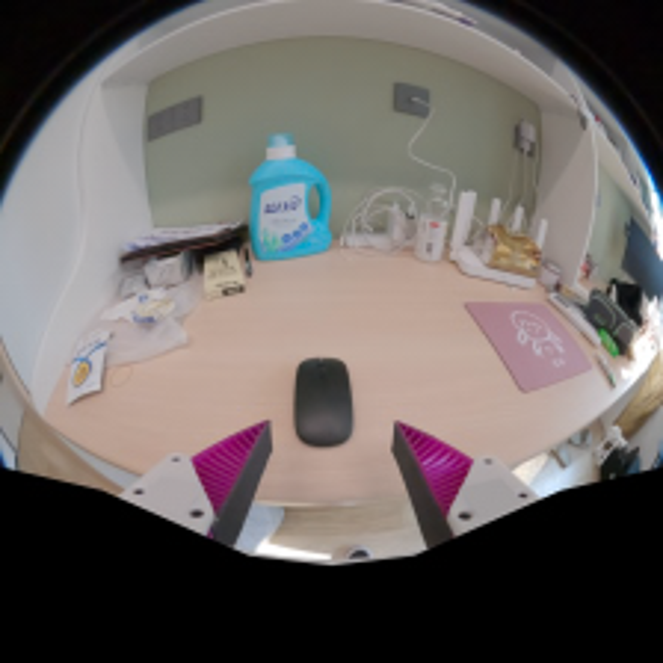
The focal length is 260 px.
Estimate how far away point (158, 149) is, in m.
0.427
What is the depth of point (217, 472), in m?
0.094
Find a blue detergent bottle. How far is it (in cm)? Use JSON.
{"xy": [282, 226], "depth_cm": 49.3}
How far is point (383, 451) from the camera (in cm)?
22.6
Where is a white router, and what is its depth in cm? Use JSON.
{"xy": [463, 256], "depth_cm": 52.2}
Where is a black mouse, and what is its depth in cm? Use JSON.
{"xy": [324, 401], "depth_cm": 24.3}
